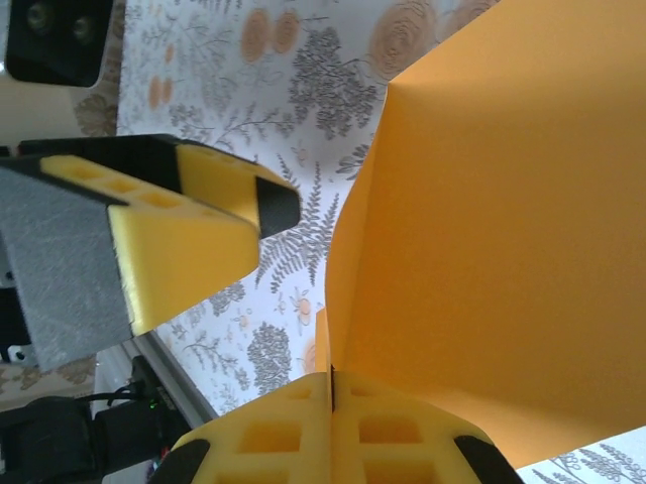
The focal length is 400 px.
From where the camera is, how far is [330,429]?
6.6cm

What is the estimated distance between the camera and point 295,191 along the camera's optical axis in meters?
0.171

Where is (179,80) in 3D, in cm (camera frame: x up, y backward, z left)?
(16.8, -40.7, 15.3)

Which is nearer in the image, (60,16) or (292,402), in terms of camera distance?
(292,402)

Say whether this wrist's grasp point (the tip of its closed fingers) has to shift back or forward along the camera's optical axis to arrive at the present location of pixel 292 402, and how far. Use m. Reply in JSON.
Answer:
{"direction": "back", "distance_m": 0.018}

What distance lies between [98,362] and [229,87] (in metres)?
0.556

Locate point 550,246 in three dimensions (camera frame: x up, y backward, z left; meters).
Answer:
(-0.002, -0.150, -0.086)

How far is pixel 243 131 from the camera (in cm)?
31.5

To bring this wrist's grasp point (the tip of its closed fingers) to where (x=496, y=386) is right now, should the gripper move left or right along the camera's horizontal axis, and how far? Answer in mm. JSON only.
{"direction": "right", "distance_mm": 64}

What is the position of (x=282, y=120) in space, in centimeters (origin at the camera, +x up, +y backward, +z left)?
(8.5, -27.7, 3.1)

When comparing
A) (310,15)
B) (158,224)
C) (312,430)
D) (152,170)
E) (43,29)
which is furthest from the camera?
(310,15)

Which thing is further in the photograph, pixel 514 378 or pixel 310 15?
pixel 310 15

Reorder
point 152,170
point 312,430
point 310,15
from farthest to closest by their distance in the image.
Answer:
point 310,15 > point 152,170 > point 312,430

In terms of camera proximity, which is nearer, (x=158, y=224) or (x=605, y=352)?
(x=158, y=224)

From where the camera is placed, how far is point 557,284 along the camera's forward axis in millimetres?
147

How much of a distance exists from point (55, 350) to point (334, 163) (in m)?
0.171

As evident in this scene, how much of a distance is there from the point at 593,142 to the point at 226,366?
12.06 inches

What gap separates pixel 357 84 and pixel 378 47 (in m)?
0.022

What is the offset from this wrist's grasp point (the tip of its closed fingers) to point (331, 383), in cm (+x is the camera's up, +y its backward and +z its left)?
(0.6, 1.2, 0.0)

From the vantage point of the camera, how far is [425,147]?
0.191 metres

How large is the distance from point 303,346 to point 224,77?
23.5 centimetres

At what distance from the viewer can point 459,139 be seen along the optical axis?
18.0 centimetres

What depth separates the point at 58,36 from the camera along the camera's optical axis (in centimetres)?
13.2

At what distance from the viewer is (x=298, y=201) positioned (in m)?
0.172

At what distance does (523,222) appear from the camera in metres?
0.157

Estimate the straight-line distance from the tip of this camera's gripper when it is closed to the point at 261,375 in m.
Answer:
0.223
